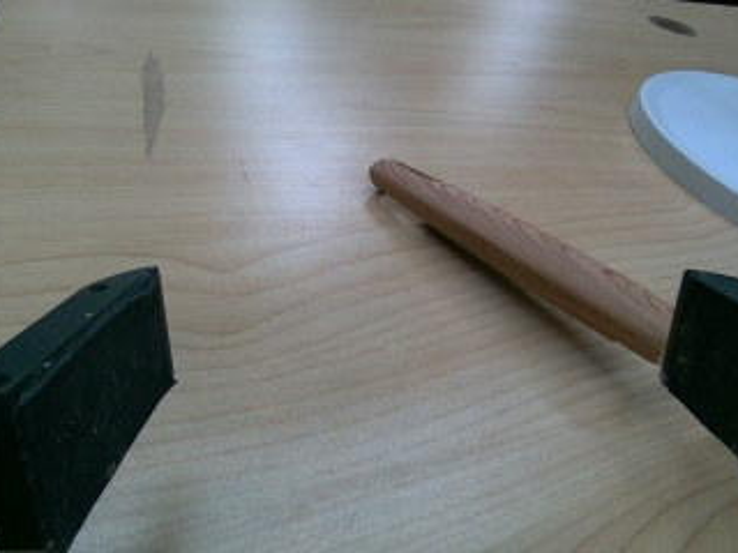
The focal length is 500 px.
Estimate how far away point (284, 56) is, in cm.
27.7
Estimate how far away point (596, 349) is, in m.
0.16
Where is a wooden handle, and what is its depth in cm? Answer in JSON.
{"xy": [621, 309], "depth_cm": 14.3}
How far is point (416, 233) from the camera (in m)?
0.19
